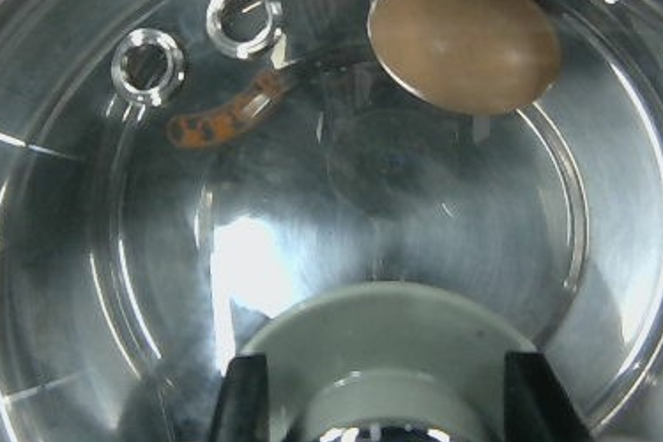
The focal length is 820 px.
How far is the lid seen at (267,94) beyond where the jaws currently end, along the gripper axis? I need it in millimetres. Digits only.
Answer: 117
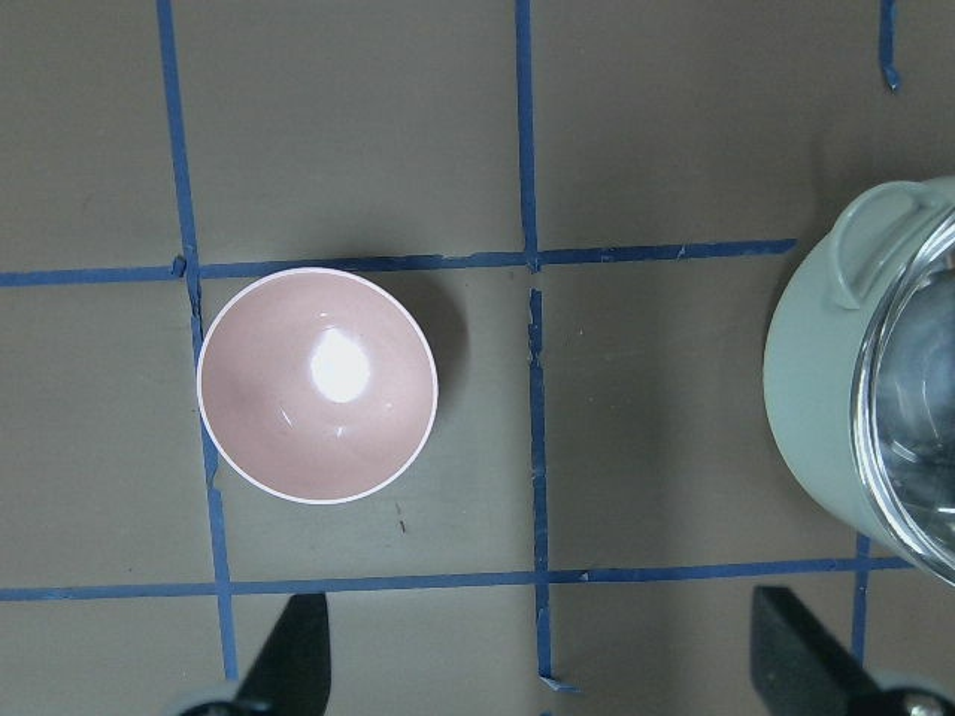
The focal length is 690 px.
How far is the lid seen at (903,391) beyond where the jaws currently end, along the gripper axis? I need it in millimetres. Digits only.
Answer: 297
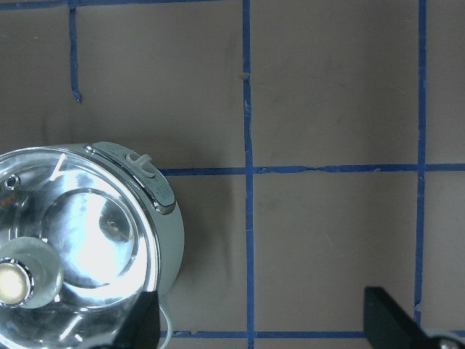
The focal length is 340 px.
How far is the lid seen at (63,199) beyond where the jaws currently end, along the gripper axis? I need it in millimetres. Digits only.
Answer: 277
